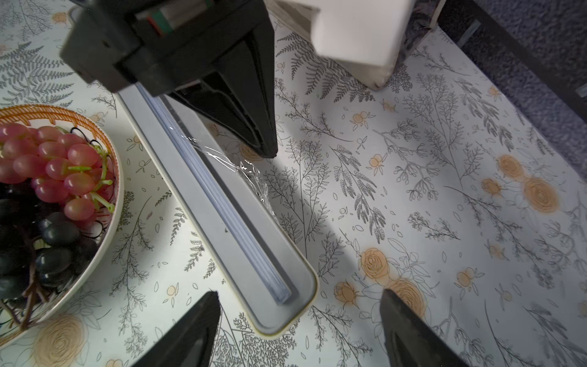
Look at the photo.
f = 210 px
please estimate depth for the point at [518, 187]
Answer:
I'd estimate 0.244 meters.
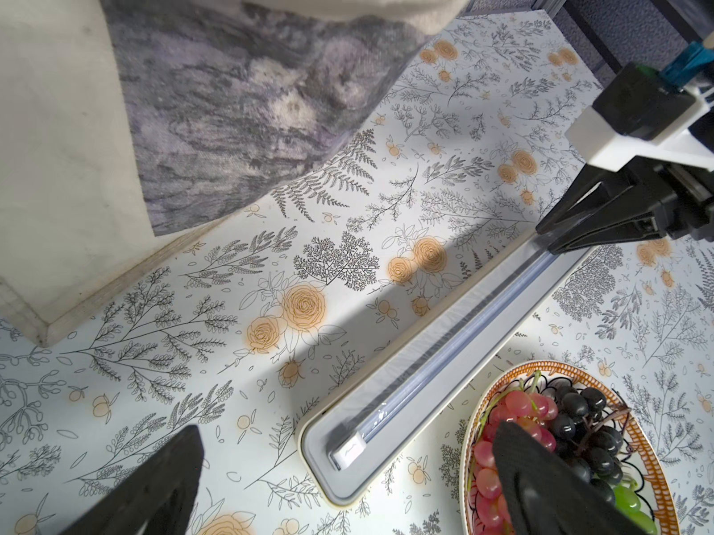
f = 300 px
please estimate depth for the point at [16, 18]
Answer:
I'd estimate 0.095 meters.
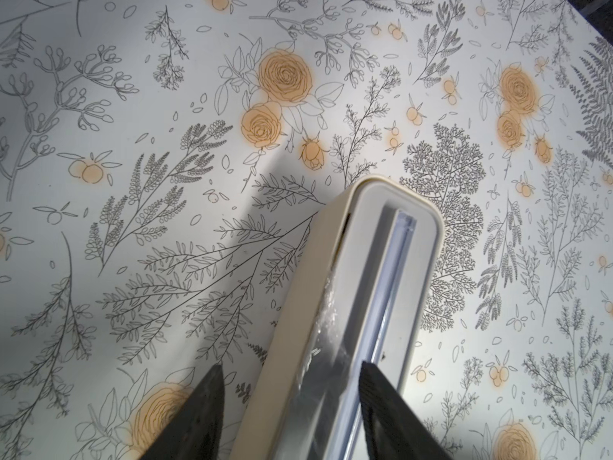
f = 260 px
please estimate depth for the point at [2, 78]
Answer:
I'd estimate 0.133 meters.
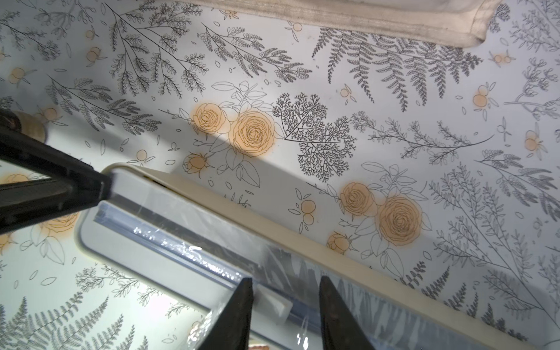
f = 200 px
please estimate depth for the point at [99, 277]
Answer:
I'd estimate 0.164 meters.
